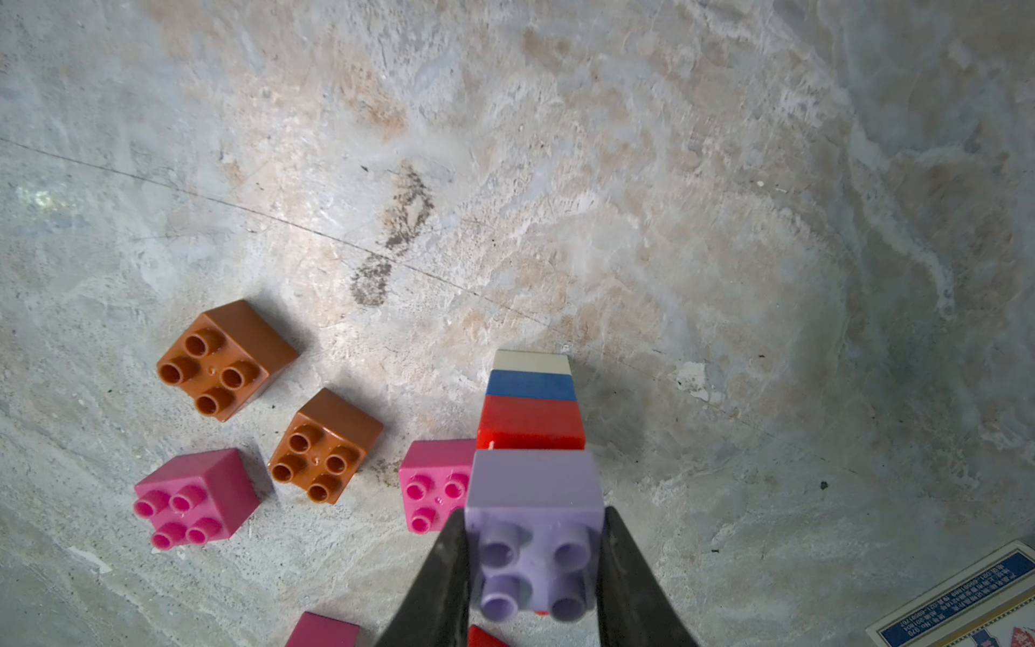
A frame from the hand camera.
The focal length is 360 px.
To fit around the lilac square lego brick near x=533, y=515, the fingers should spread 3 cm.
In camera coordinates, the lilac square lego brick near x=533, y=515 has a depth of 8 cm.
